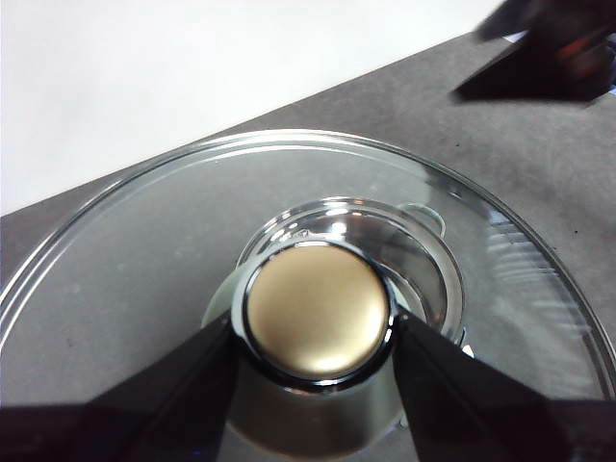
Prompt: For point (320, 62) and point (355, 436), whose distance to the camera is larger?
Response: Point (320, 62).

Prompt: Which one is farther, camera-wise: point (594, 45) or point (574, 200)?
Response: Point (574, 200).

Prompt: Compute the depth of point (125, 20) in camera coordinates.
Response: 61.4 cm.

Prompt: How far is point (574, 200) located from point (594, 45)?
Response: 54.3 cm.

